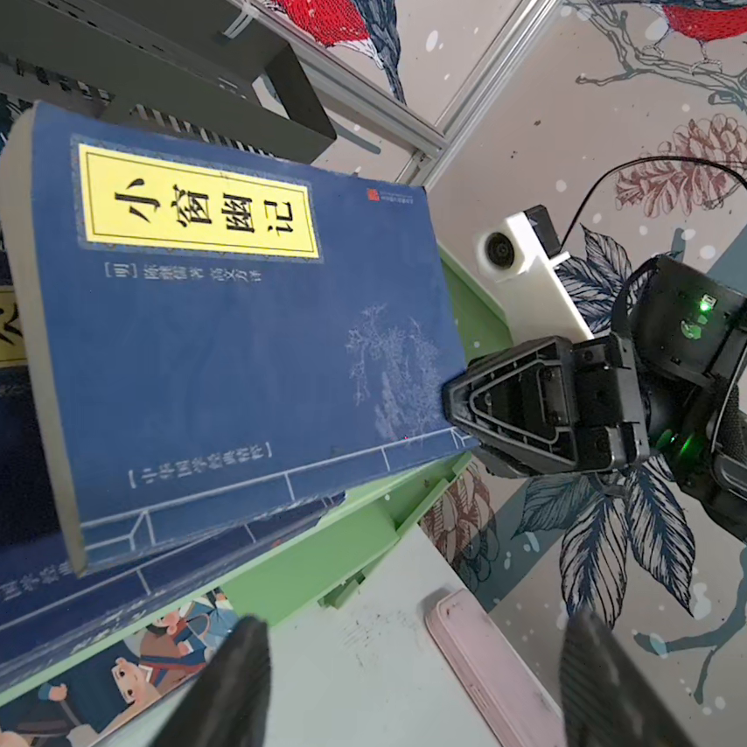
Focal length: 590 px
Input: If you slide a sheet of paper down over the printed photo from its top edge, which of the pink phone or the book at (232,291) gets hidden first?
Output: the book
Input: If someone said the book is nearer the camera than the pink phone, would they be right or wrong?
Output: right
Input: Does the pink phone miss out on being the more distant of it and the book from the lens?
Output: no
Input: To find the book in the image after spotting the pink phone, should I look right or left?
Output: left
Input: Scanning this photo from top to bottom, which of the book or the pink phone do you reach last?
Output: the pink phone
Input: If the aim is to nudge the pink phone so it ends up nearer the book, should the gripper contact the pink phone on its left or right side from the camera's perspective?
Output: right
